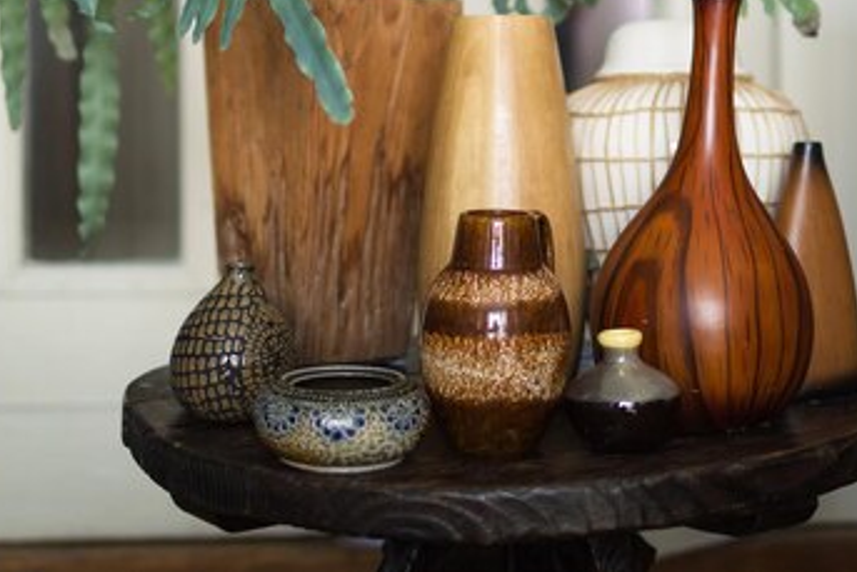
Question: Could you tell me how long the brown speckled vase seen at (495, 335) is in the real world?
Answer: 0.18 m

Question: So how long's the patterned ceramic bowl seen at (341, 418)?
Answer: 0.13 m

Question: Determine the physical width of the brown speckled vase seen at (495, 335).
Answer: 0.11 m

